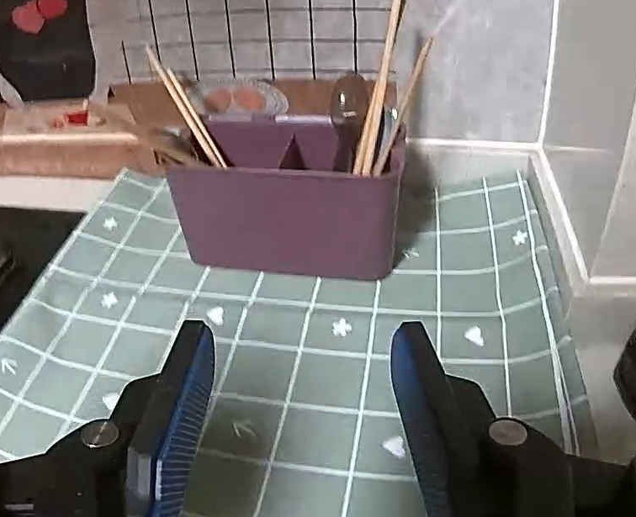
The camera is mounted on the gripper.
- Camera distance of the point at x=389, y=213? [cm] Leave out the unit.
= 39
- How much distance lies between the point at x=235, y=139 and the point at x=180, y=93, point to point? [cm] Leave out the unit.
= 7
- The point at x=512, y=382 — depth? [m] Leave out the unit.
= 0.34
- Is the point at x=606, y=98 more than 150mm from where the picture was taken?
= yes
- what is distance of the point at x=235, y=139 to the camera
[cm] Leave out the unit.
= 45
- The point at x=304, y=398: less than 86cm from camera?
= yes
